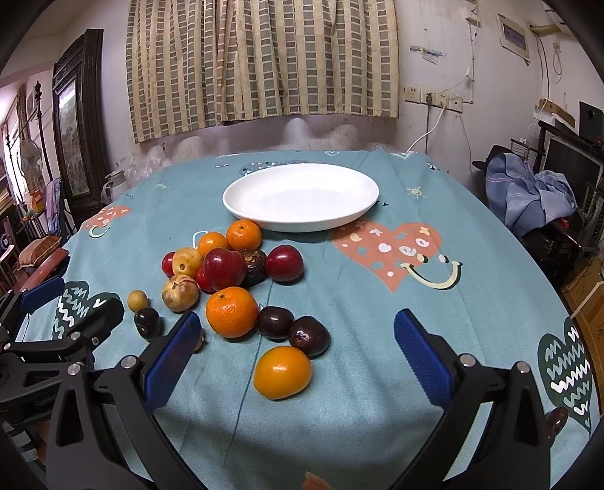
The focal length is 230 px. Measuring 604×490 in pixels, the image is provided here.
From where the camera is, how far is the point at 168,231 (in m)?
0.35

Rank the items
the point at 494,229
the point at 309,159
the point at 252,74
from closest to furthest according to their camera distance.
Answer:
the point at 494,229 < the point at 309,159 < the point at 252,74

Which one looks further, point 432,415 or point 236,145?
point 236,145

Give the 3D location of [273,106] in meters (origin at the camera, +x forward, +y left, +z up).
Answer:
(0.902, 0.113, 0.627)

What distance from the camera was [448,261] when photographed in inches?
9.51

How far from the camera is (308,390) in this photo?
148 millimetres

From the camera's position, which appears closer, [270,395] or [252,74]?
[270,395]

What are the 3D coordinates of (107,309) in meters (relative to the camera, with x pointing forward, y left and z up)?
(0.105, 0.121, -0.040)

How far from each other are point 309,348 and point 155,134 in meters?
1.34

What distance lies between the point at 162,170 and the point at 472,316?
86.1 centimetres

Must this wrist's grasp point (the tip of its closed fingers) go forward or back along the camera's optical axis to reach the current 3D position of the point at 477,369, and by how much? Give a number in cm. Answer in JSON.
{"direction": "back", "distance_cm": 7.7}

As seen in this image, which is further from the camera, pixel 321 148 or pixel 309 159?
pixel 321 148

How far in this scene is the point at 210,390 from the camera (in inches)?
5.76

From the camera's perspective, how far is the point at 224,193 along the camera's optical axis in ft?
1.21

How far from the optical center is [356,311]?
204 millimetres

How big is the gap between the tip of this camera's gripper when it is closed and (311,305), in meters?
0.09

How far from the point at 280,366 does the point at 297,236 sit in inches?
7.73

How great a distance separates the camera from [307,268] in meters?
0.26

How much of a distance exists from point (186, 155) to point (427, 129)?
1340mm

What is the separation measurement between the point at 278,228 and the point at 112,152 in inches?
67.00

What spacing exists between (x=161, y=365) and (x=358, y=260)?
0.24 m

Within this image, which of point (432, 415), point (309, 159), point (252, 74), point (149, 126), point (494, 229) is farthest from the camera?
point (149, 126)

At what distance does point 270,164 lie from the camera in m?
0.56

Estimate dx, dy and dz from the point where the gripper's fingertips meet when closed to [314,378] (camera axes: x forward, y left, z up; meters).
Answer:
(0.026, -0.011, -0.064)

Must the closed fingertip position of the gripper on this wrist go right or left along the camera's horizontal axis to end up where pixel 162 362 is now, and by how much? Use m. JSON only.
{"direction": "left", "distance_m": 0.051}

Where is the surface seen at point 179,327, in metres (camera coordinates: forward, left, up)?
(0.089, 0.053, -0.036)

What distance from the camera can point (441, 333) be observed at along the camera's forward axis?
0.17 m
